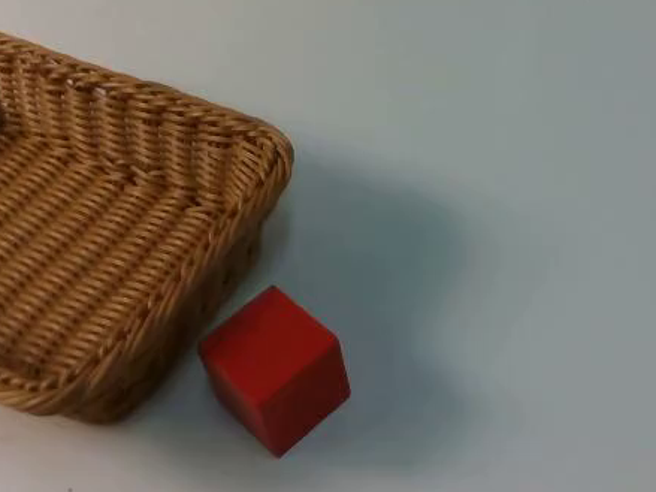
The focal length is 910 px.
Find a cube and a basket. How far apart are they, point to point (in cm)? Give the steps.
Cube: at (275, 368), depth ~ 41.0 cm
Basket: at (72, 247), depth ~ 53.7 cm
Gap in the image plane ~ 14.7 cm
Depth gap = 53.7 - 41.0 = 12.7 cm
Straight-line distance = sqrt(gap in the image plane**2 + depth gap**2) = sqrt(14.7**2 + 12.7**2) = 19.4 cm
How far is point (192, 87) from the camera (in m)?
0.63
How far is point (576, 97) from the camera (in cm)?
59.0
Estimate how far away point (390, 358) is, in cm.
47.1
